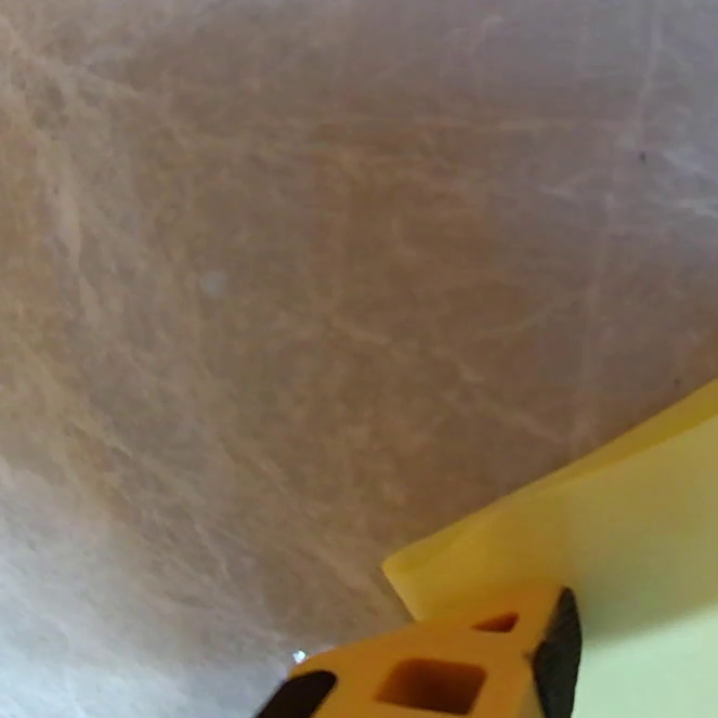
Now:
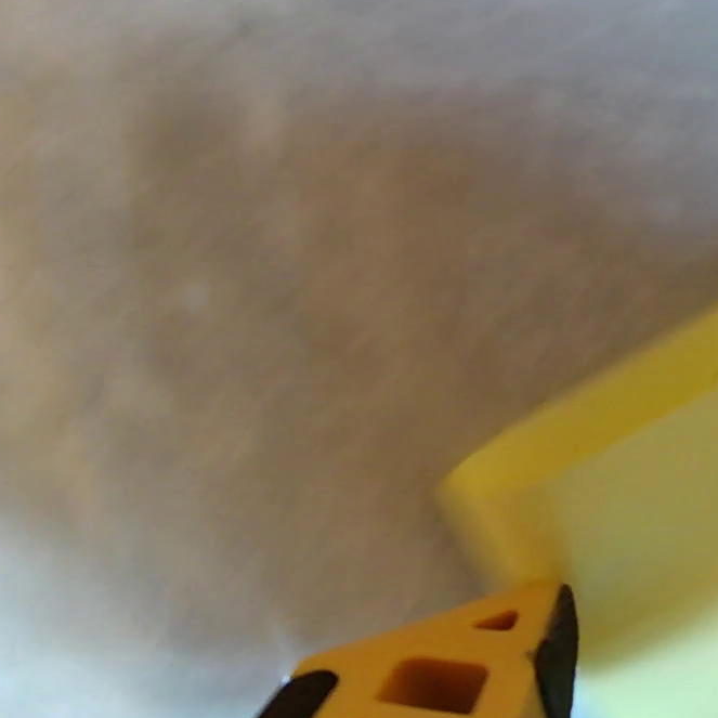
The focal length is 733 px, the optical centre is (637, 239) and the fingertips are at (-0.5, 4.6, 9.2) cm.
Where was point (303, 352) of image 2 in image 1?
[131, 447]
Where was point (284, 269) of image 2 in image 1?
[99, 366]
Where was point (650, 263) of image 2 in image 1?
[478, 337]
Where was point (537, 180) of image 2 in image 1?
[341, 250]
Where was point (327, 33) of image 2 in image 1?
[109, 113]
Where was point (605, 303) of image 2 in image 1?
[428, 387]
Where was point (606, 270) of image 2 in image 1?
[427, 347]
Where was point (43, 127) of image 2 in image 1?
out of view
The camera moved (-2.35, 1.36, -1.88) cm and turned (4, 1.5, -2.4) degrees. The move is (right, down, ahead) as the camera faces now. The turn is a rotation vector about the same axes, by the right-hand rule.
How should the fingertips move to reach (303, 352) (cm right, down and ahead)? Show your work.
Match in image 1: (131, 447)
Lens distortion: too large to triangulate
Depth ≈ 8.7 cm
Right of the camera ≈ -4.4 cm
Down from the camera ≈ 1.5 cm
Offset = (right, down, depth) − fingertips = (-4.4, 1.5, 8.7) − (-0.5, 4.6, 9.2) = (-3.9, -3.1, -0.5) cm
Between the fingers? no
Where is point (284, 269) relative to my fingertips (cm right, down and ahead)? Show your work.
Match in image 1: (99, 366)
Lens distortion: too large to triangulate
Depth ≈ 8.6 cm
Right of the camera ≈ -4.6 cm
Down from the camera ≈ 0.4 cm
Offset = (right, down, depth) − fingertips = (-4.6, 0.4, 8.6) − (-0.5, 4.6, 9.2) = (-4.1, -4.2, -0.6) cm
Between the fingers? no
